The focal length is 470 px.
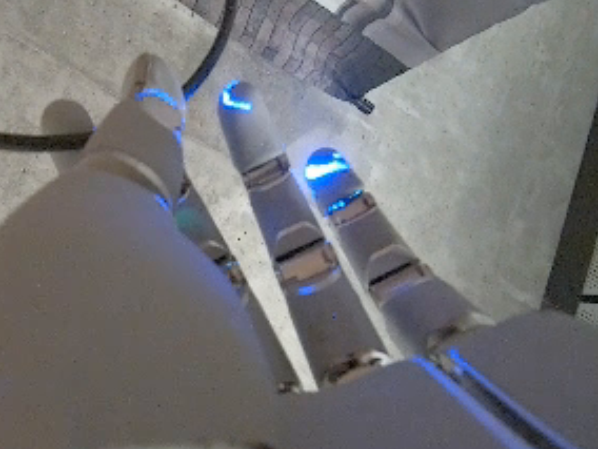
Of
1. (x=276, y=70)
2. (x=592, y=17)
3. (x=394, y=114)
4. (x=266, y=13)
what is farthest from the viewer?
(x=592, y=17)

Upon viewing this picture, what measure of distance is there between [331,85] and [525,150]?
0.634m

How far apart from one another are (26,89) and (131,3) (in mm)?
237

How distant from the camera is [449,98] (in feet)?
4.080

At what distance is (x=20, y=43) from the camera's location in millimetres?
701

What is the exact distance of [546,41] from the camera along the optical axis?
4.799 feet

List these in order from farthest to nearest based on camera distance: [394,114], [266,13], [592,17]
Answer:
[592,17] > [394,114] > [266,13]

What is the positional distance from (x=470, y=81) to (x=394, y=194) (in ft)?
1.131

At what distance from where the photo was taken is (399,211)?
113.1 centimetres

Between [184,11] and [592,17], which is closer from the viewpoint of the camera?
[184,11]

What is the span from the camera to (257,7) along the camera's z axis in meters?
0.832

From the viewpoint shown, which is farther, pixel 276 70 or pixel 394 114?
pixel 394 114

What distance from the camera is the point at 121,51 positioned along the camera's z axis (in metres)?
0.796

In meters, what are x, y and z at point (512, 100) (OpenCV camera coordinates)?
(0.485, -0.268, 1.378)

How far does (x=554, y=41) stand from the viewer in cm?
148.1

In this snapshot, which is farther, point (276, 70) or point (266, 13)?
point (276, 70)

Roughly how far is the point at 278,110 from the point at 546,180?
80.7cm

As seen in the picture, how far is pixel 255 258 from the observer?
3.008 feet

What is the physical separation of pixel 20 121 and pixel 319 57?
1.776 ft

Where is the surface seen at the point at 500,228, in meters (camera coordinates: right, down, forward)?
(0.454, 0.018, 1.326)

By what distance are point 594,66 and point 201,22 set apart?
3.764ft

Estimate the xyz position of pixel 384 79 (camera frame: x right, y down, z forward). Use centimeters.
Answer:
(13.6, -23.5, 95.0)

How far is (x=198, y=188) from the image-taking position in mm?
858
